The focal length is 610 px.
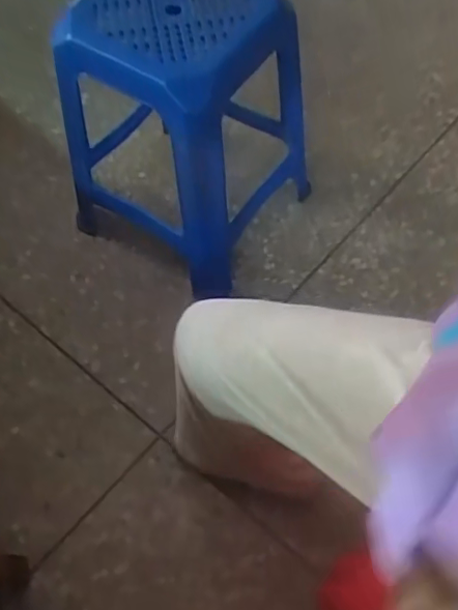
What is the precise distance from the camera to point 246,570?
887 millimetres

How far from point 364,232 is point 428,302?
18.4 cm

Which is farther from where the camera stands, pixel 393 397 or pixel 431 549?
pixel 393 397

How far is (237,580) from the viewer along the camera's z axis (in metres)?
0.879

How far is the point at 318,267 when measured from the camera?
1148mm

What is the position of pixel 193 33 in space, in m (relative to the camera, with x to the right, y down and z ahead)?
(-0.049, -0.376, 0.850)

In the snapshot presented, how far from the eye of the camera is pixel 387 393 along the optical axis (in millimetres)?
463

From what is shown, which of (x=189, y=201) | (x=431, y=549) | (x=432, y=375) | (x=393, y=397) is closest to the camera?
(x=431, y=549)

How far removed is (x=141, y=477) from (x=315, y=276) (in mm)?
484

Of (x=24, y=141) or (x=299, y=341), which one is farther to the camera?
(x=24, y=141)

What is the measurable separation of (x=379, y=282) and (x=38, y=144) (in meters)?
0.854

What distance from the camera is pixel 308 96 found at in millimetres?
1201

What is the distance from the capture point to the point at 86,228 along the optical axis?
1218 millimetres

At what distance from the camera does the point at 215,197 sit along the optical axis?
3.371ft

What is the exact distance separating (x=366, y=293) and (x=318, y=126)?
0.400 meters

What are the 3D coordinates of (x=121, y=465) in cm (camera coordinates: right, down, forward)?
(-17.5, 26.2, 98.3)

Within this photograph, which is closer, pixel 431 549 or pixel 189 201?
pixel 431 549

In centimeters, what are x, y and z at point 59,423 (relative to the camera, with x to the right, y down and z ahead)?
(-28.7, 20.0, 102.7)

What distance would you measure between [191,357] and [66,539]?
1.760 ft

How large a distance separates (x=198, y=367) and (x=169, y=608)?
1.663 ft

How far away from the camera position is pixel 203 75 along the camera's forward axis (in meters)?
0.805

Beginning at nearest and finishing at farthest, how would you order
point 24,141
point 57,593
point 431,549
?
point 431,549 → point 57,593 → point 24,141

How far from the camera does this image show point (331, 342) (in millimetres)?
496
